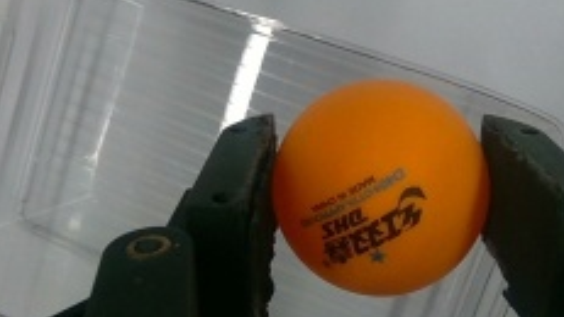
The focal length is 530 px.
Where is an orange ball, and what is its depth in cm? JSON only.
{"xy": [379, 184], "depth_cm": 7.4}
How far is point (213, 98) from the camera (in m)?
0.285
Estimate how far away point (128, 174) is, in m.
0.300
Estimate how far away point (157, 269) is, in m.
0.063
